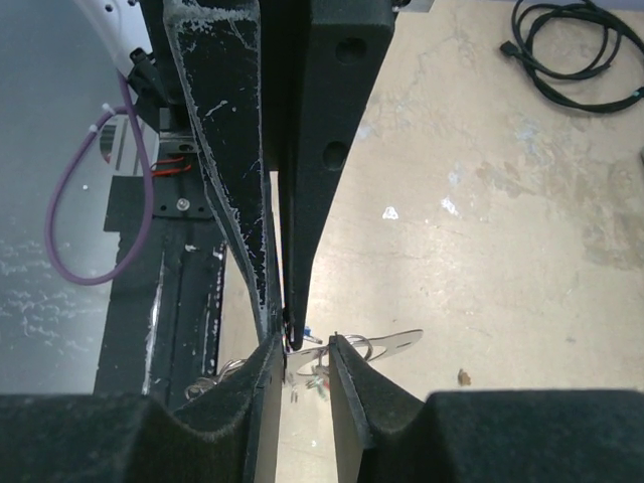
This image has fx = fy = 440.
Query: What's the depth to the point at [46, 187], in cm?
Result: Roughly 46.4 cm from the viewpoint.
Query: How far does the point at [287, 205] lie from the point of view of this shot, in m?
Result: Maybe 0.144 m.
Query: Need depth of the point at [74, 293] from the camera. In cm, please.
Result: About 43.0 cm.
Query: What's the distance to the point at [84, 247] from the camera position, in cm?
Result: Close to 44.6 cm.
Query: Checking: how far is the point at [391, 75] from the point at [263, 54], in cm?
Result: 48.2 cm
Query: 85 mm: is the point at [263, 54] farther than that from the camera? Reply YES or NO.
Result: YES
